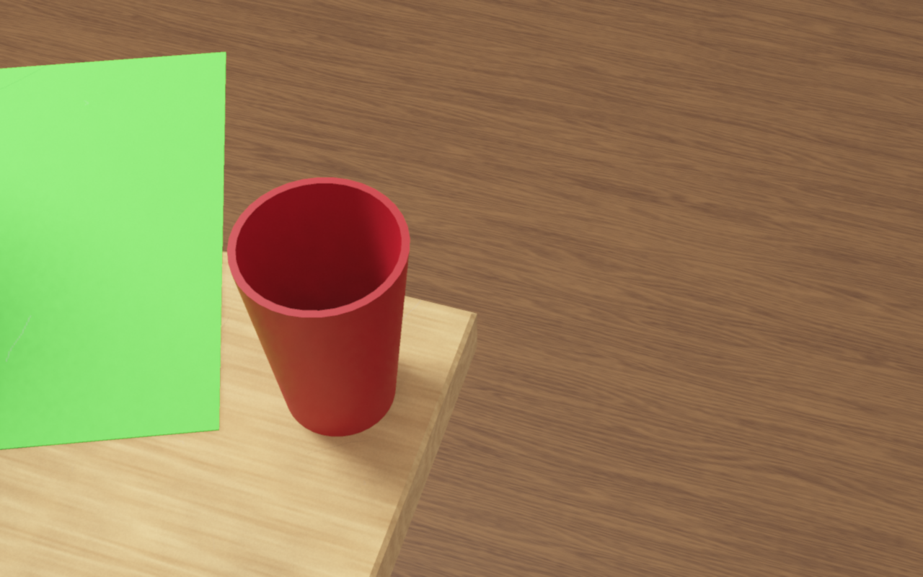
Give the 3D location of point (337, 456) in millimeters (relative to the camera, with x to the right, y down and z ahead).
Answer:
(-50, 69, 535)

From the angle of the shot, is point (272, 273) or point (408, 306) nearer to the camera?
point (272, 273)

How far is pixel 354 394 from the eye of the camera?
51.3 cm

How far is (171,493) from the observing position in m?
0.525

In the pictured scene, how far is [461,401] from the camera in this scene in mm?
1307

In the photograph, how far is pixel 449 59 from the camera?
1615 mm

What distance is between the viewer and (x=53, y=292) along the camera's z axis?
0.588m

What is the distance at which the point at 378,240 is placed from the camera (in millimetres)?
509

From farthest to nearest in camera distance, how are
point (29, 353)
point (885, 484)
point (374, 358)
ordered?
1. point (885, 484)
2. point (29, 353)
3. point (374, 358)

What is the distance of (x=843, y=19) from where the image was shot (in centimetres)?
165.3

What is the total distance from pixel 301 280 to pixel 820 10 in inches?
50.96

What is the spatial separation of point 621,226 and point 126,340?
3.073ft

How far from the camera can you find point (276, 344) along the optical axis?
19.09 inches

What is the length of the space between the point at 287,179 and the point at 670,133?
448mm

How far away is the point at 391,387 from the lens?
1.758ft

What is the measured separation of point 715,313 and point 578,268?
0.153 meters

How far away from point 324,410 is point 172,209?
153 millimetres

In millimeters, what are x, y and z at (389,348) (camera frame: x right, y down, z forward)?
(-28, 23, 504)

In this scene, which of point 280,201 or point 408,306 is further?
point 408,306

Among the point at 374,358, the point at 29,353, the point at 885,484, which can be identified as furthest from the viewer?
the point at 885,484

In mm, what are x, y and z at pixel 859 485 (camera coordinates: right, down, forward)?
(378, 187, 1244)

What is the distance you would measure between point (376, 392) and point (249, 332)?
0.268 ft
